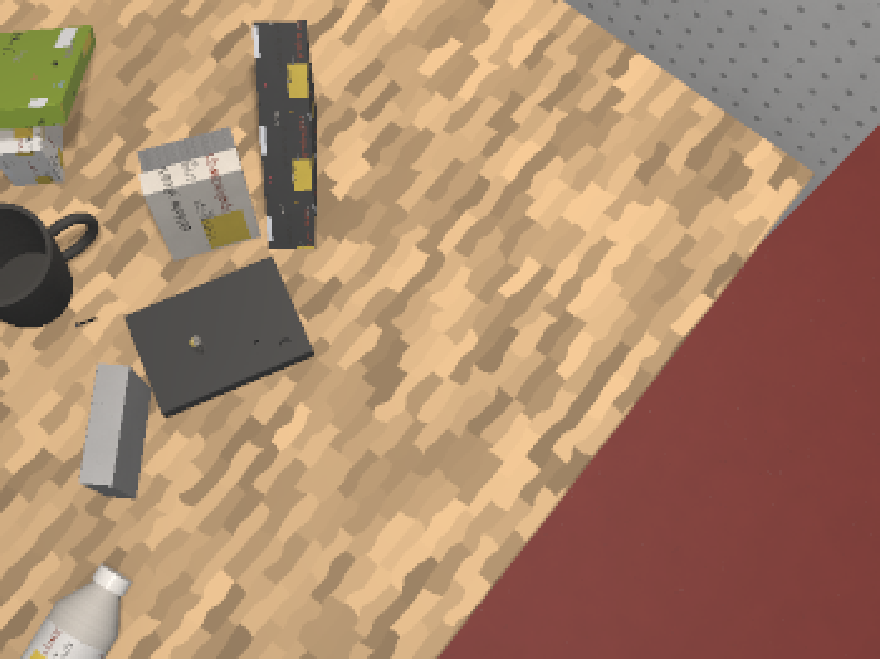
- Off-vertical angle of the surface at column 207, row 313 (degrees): 90 degrees
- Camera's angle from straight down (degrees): 18 degrees
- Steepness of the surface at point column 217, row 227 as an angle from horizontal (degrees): 79 degrees
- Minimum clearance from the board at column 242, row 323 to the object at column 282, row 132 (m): 0.013 meters
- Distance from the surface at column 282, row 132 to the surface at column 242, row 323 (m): 0.170 meters
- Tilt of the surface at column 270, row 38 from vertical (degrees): 44 degrees
